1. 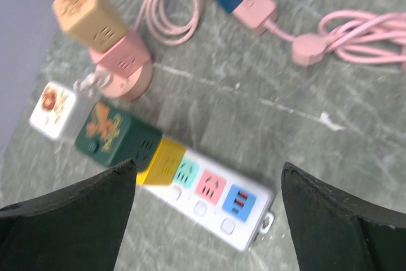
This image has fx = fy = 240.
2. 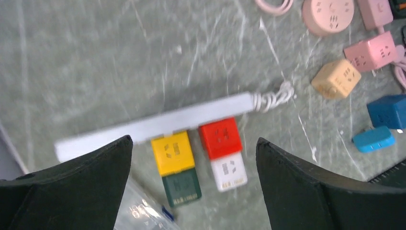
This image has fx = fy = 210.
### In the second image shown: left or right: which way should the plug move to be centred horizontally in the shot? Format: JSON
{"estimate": "left"}

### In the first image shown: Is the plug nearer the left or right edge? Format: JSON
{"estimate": "left"}

